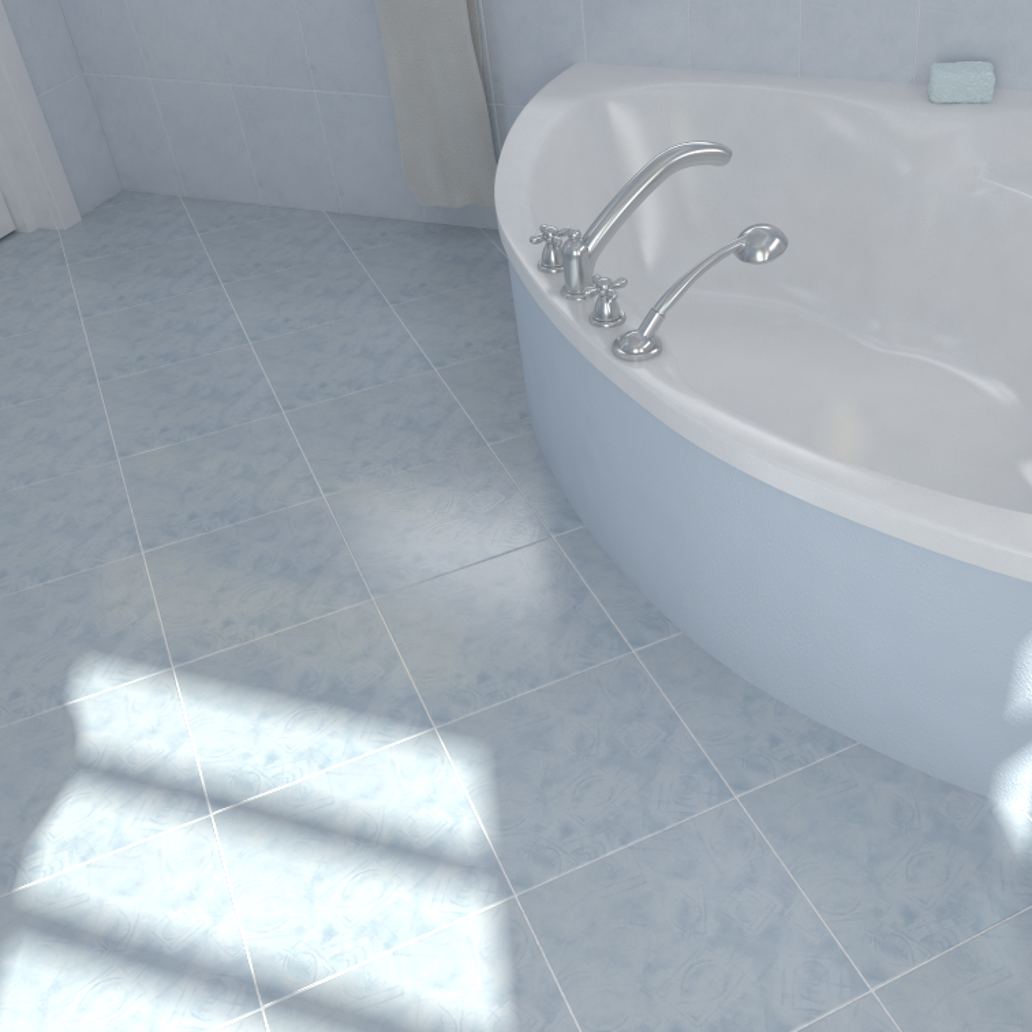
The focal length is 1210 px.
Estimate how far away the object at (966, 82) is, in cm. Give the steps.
Opposite edges: (929, 82), (995, 82)
Actual size ≈ 13.8 cm
Size in pixels = 995 − 929 = 66 px
Distance = focal length × actual size ÷ size in pixels = 1210 × 13.8 ÷ 66 = 253.0 cm
